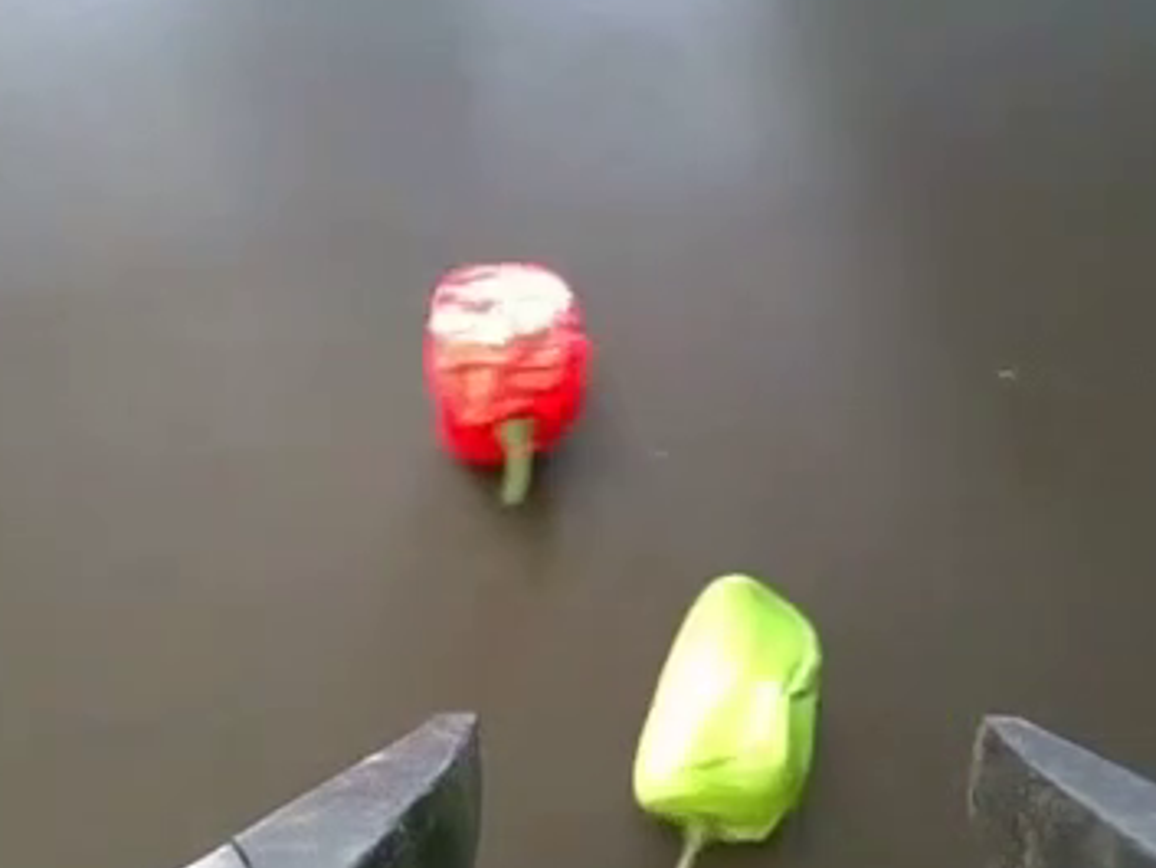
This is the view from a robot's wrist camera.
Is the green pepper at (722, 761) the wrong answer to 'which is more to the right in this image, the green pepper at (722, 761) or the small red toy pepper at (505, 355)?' no
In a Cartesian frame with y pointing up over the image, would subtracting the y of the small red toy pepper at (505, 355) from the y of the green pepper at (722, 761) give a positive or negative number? negative
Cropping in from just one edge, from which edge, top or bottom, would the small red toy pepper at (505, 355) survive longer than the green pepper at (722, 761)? bottom
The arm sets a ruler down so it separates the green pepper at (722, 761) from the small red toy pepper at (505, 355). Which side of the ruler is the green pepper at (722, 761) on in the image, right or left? right
